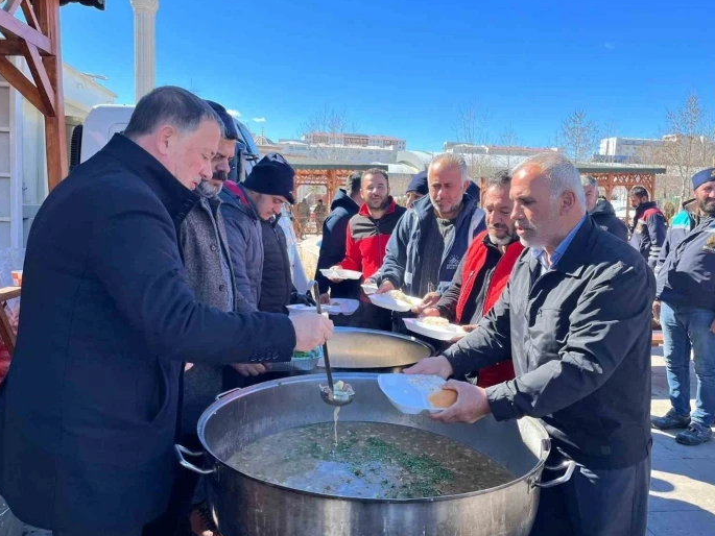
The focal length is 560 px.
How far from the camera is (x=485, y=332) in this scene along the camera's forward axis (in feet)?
7.37

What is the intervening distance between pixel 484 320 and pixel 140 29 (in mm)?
18561

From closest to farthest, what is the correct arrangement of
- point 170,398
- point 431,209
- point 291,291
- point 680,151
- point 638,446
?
point 170,398
point 638,446
point 291,291
point 431,209
point 680,151

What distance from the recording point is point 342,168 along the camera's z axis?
19.6 metres

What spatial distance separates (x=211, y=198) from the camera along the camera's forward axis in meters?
2.26

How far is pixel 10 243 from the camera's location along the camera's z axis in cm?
691

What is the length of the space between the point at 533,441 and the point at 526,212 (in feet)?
2.42

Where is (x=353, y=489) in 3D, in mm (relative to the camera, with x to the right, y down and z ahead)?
(-12, 634, 1611)

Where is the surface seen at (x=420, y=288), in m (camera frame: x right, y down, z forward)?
(0.45, 0.15, 4.06)

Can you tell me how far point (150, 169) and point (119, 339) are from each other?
44cm

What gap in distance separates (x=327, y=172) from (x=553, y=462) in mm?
19465

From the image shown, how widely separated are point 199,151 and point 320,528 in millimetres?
1003

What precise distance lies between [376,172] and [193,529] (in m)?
3.27

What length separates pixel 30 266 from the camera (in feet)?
4.58

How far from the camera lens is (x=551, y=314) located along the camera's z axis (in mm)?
1794

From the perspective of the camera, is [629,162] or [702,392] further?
[629,162]

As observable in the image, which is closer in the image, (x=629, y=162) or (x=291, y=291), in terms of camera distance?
(x=291, y=291)

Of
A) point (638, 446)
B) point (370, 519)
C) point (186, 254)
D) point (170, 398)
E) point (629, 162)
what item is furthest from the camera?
point (629, 162)

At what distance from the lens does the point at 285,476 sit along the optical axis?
5.58ft

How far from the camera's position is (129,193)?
132 centimetres

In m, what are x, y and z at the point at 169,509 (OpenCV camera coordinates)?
(-0.59, 0.76, 1.78)

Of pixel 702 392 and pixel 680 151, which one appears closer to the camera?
pixel 702 392

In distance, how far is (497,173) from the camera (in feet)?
9.35
